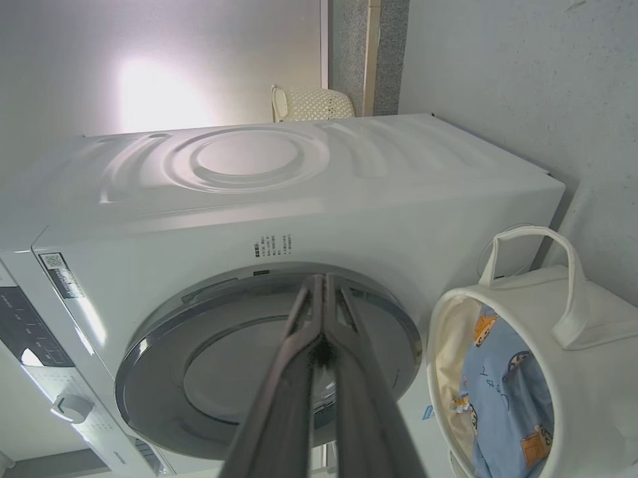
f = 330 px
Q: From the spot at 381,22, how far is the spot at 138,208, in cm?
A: Roughly 82.7 centimetres.
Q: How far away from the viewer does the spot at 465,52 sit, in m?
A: Roughly 0.682 metres from the viewpoint.
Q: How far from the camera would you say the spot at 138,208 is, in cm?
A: Around 39.8 centimetres.
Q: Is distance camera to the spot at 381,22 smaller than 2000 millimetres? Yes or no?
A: yes
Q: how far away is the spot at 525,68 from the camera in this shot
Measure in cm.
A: The camera is 53.5 centimetres from the spot at 525,68.
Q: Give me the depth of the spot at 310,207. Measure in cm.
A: Around 40.6 centimetres.
